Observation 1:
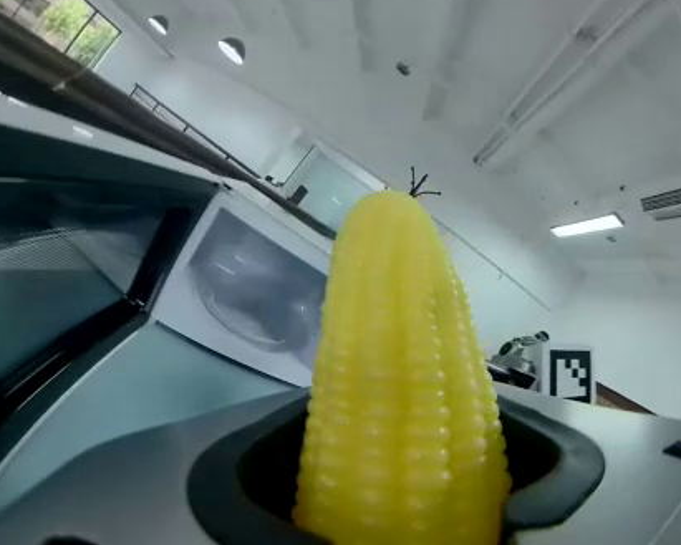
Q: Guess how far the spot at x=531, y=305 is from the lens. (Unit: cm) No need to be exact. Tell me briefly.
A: Around 354 centimetres.
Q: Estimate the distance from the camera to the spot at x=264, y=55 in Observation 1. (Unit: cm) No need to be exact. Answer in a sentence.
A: The depth is 405 centimetres.
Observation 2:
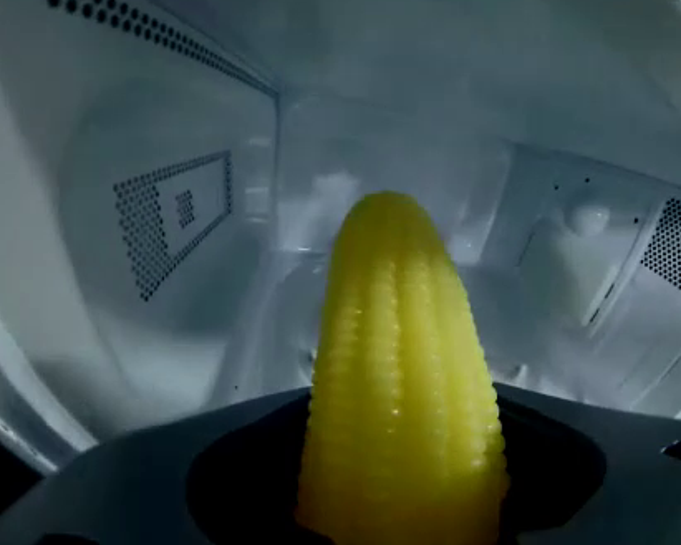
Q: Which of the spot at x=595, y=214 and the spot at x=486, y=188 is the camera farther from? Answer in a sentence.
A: The spot at x=486, y=188 is farther.
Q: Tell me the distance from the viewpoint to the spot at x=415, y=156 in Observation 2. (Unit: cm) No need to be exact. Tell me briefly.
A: Roughly 26 centimetres from the viewpoint.
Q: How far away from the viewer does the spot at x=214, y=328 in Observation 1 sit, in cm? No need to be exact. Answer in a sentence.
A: Its depth is about 40 centimetres.
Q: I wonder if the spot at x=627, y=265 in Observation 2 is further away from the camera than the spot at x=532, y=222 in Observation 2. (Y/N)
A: N.
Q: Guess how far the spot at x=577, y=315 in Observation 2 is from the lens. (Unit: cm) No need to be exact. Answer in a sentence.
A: Its depth is about 16 centimetres.
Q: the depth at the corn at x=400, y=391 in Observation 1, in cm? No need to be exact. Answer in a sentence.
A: It's roughly 7 centimetres from the lens.
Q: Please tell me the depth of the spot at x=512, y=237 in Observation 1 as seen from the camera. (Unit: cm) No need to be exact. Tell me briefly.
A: 354 centimetres from the camera.
